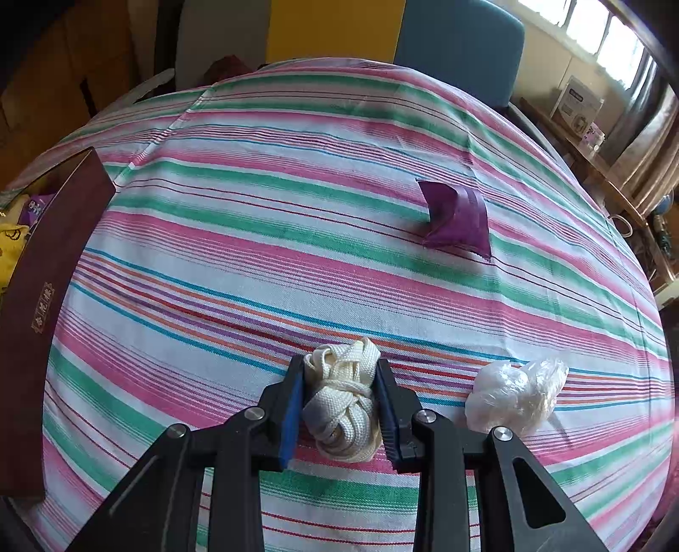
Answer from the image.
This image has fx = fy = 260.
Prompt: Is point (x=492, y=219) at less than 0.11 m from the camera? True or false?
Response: false

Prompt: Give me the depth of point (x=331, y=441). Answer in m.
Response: ~0.094 m

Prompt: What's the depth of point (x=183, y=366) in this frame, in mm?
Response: ~112 mm

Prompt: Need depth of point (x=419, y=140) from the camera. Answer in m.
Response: ~0.225 m

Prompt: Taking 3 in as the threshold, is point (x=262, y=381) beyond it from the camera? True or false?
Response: true

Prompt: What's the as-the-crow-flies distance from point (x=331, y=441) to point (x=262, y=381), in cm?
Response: ~4.4 cm

